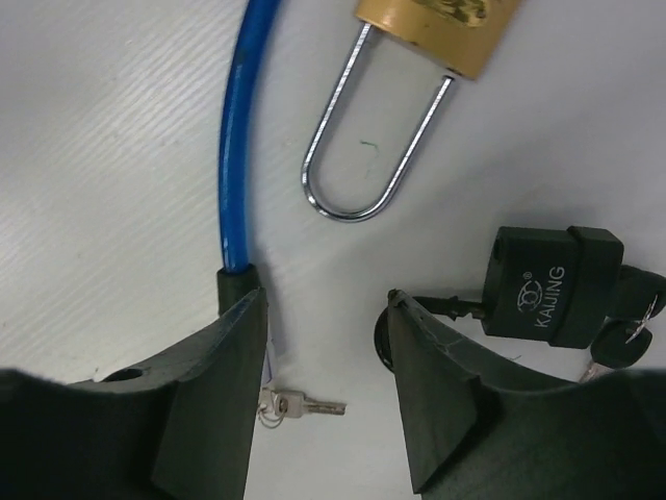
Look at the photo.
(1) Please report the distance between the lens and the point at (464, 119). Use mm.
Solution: 182 mm.
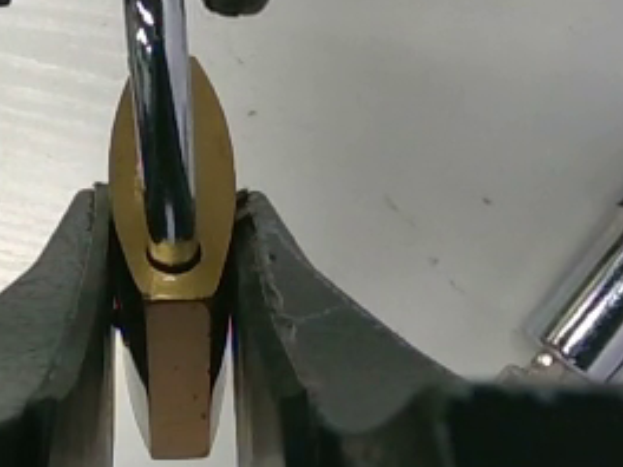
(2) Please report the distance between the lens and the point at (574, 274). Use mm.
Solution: 241 mm.
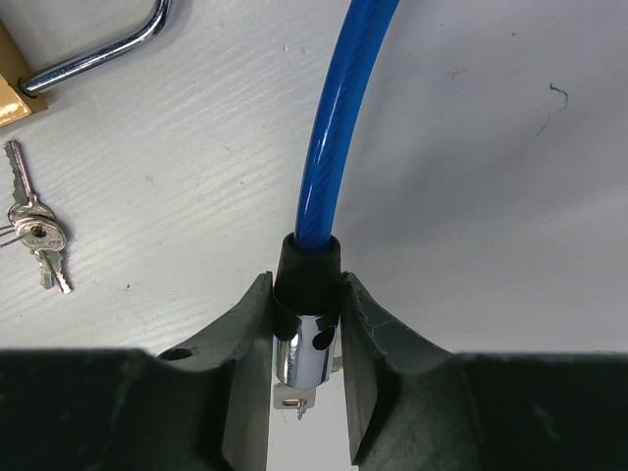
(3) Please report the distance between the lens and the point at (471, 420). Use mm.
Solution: 36 mm.
